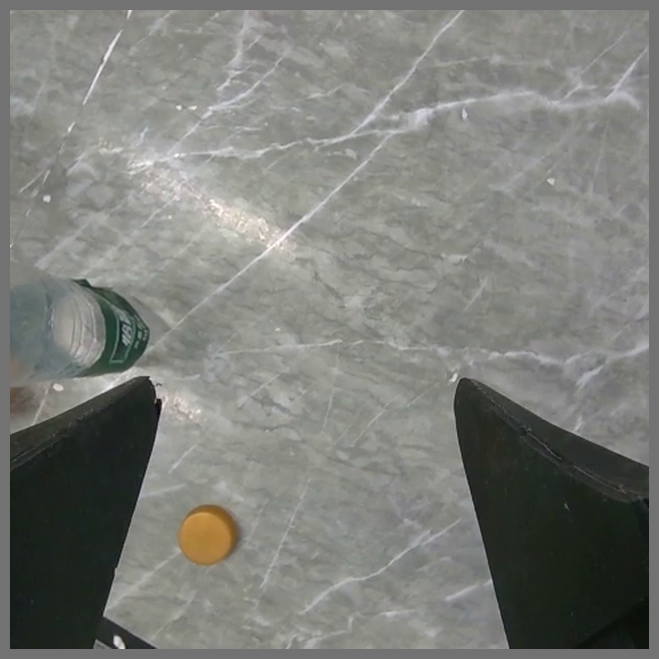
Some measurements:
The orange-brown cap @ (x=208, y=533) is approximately 1.7 inches in width.
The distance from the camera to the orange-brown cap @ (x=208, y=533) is 14.5 inches.
